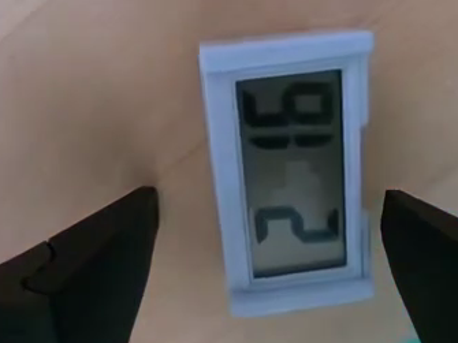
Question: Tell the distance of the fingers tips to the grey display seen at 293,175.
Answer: 15 millimeters

